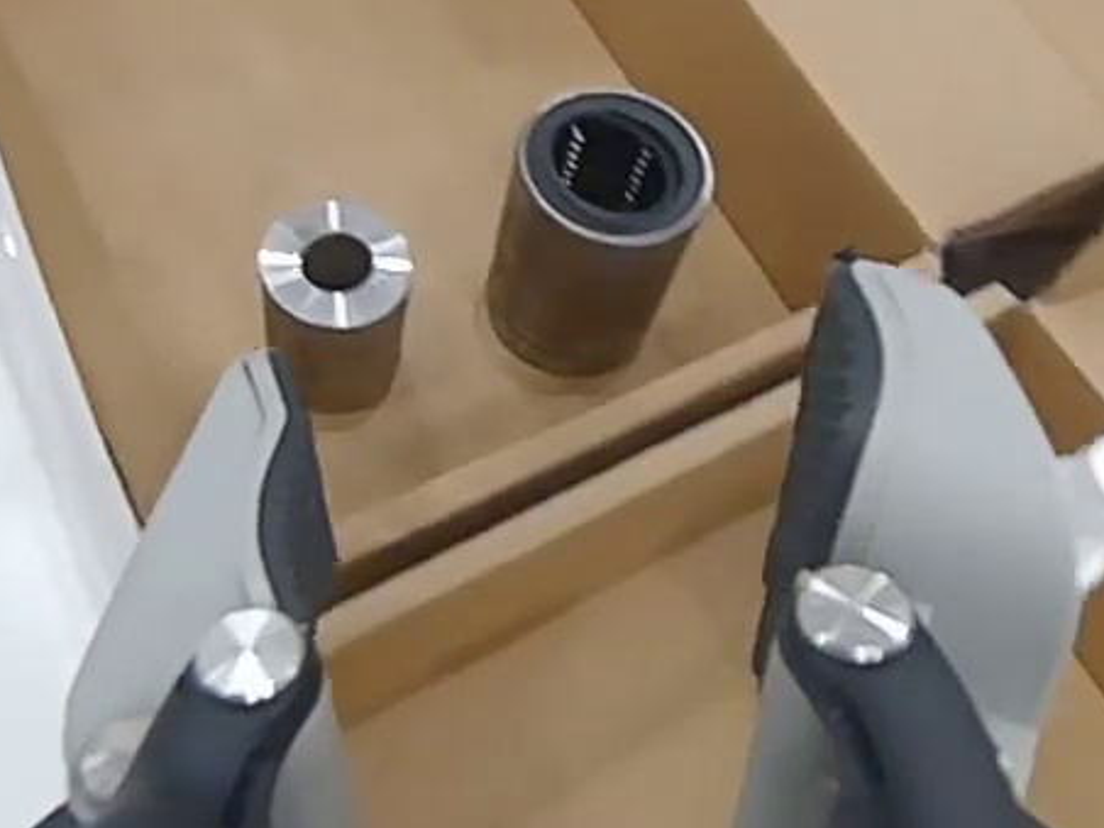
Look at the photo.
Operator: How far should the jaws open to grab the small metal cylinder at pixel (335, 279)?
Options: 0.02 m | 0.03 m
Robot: 0.03 m
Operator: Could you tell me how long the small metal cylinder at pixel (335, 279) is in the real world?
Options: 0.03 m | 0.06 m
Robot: 0.06 m
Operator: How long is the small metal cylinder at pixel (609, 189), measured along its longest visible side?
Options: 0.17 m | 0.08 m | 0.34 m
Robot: 0.08 m
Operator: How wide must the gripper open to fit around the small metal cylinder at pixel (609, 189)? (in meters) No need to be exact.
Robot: 0.05 m
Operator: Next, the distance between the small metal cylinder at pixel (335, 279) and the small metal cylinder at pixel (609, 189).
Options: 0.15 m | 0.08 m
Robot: 0.08 m
